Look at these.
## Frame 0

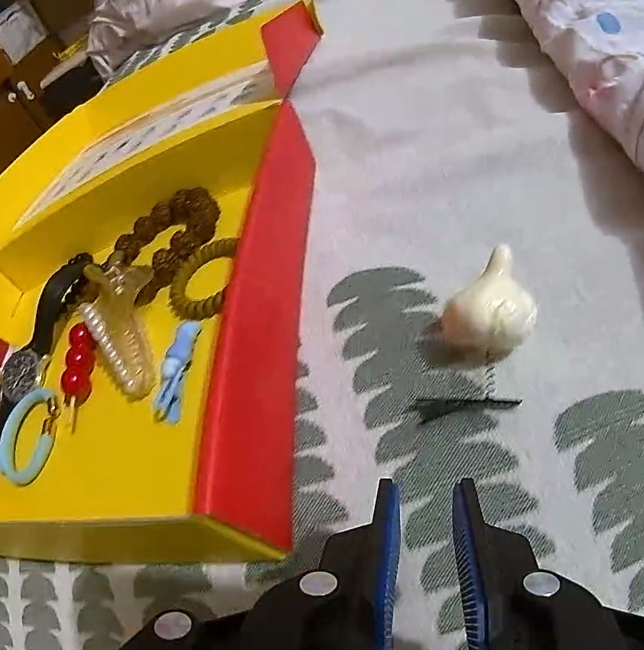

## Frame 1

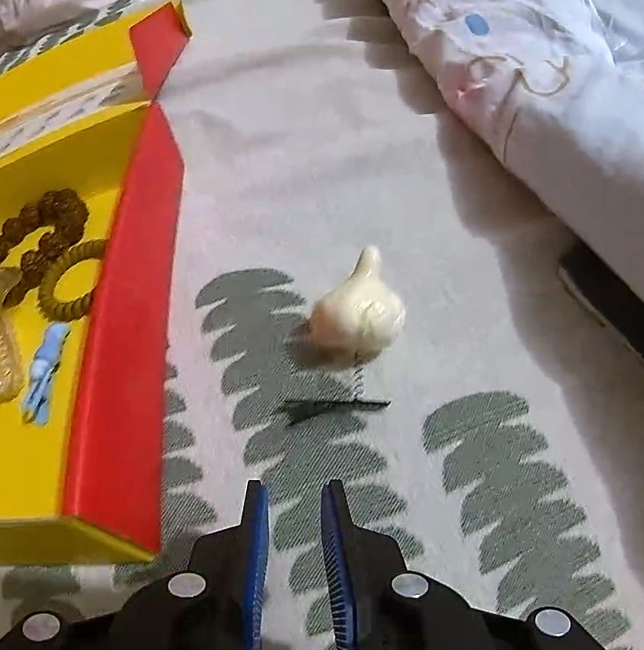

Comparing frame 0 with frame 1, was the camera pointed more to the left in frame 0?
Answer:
Yes.
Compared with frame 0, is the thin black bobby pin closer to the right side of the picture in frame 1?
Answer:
No.
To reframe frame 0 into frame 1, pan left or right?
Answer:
Right.
